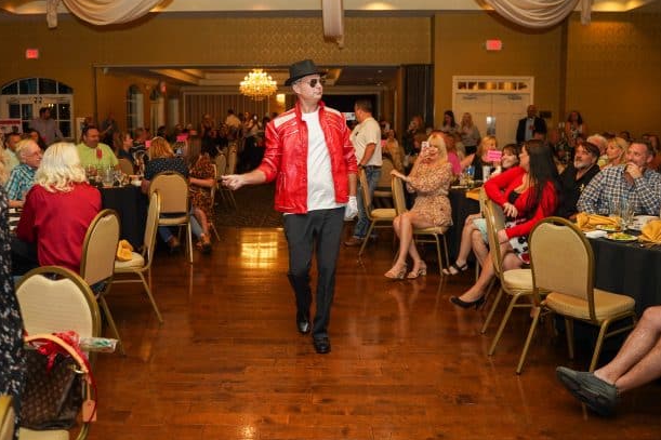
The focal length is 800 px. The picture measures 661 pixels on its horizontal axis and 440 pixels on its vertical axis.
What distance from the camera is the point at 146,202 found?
7985 mm

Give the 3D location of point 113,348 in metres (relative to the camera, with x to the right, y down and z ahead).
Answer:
(-0.61, 0.36, 2.26)

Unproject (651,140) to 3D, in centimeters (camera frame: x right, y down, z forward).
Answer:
(402, -100, 1000)

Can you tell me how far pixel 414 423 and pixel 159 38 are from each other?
43.3 ft

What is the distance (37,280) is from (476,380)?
241 centimetres

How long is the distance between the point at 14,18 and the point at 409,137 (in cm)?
802

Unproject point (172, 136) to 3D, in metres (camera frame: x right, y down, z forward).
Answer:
(-3.58, -1.89, 18.15)

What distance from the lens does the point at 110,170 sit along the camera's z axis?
7.83 meters

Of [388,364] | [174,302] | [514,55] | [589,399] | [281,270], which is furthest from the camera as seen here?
[514,55]

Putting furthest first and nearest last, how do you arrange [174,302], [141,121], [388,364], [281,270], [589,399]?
[141,121], [281,270], [174,302], [388,364], [589,399]

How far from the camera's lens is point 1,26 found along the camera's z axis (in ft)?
51.7

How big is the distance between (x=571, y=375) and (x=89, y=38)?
14.1 m

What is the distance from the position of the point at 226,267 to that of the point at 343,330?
2.44 metres

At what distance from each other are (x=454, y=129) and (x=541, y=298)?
32.7ft

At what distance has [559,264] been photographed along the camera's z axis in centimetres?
400

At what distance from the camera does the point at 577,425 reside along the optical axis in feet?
11.7

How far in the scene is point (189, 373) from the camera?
4.31 metres

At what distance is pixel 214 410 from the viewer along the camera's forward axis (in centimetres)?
376

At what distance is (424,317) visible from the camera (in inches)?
218

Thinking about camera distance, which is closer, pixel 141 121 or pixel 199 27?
pixel 199 27

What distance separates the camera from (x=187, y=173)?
796cm

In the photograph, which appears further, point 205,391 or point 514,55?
point 514,55

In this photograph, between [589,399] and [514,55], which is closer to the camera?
[589,399]
